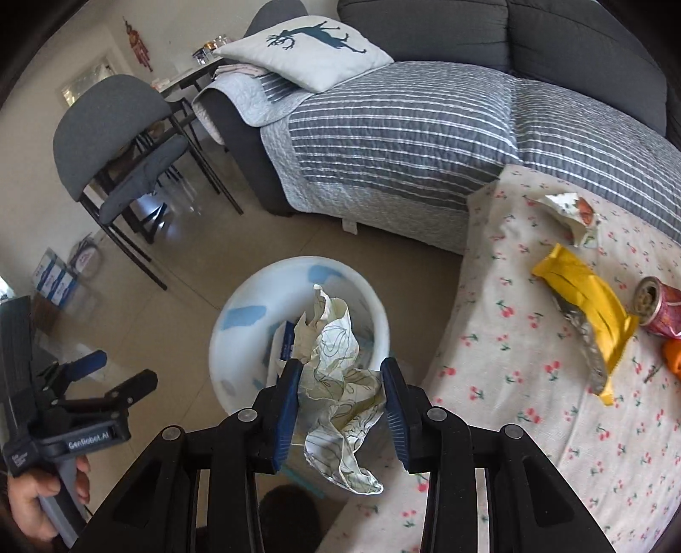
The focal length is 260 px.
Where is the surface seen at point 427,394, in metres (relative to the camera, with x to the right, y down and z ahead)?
(0.064, 0.072, 0.182)

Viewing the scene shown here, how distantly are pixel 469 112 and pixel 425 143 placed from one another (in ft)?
0.304

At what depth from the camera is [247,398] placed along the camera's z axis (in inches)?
10.11

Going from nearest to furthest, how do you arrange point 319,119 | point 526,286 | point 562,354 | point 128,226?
point 562,354 < point 526,286 < point 319,119 < point 128,226

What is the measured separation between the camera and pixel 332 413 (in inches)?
3.77

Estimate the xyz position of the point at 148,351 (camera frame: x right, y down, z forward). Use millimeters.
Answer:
(-682, 184, 728)

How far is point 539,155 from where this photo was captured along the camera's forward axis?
0.249 meters

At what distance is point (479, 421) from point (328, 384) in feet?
0.403

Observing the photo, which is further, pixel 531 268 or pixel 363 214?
pixel 363 214

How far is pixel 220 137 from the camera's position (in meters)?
0.639

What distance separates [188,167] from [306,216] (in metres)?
1.748

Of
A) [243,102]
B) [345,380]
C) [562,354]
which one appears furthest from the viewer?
[243,102]

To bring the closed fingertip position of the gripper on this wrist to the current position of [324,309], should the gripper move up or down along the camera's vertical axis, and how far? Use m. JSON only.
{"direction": "up", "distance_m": 0.031}

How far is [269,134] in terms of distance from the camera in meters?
0.501

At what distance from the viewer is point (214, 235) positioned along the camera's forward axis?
958 mm

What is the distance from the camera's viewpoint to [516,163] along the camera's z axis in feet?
0.898

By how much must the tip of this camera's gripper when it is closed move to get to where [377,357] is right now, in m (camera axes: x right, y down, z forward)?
(0.027, 0.010, 0.077)

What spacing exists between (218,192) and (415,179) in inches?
45.37

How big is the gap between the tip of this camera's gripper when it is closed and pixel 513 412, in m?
0.130

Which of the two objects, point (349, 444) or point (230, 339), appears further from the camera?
point (230, 339)

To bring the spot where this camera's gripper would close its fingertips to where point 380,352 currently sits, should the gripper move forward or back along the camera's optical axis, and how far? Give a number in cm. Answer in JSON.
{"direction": "forward", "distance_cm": 7.8}

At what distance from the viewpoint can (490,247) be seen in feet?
0.753

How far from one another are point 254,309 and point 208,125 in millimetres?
697

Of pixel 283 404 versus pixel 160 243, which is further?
pixel 160 243

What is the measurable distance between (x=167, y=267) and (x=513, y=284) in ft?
3.945

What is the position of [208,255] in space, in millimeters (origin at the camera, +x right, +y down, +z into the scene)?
(-511, -169, 899)

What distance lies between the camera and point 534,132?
0.252m
